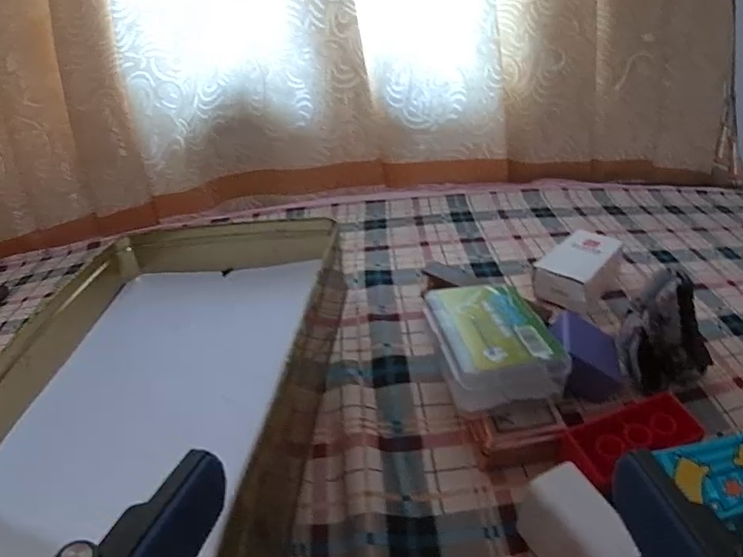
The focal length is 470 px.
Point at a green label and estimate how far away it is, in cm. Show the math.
Position in the image: (497, 343)
Edges: (440, 354), (553, 336)
Size in the image = sqrt((553 - 440)^2 + (354 - 336)^2) = 114 px
Physical size ≈ 5.3 cm
Depth = focal length * physical size / size in the image = 470 * 5.3 / 114 = 21.9 cm
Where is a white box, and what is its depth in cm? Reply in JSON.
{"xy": [580, 263], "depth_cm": 30.7}
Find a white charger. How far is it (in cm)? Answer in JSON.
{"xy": [576, 527], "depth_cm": 13.9}
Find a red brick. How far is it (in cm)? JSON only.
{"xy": [638, 433], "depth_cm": 19.0}
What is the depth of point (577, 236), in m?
0.342
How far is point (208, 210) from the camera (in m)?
0.497
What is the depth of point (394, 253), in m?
0.387
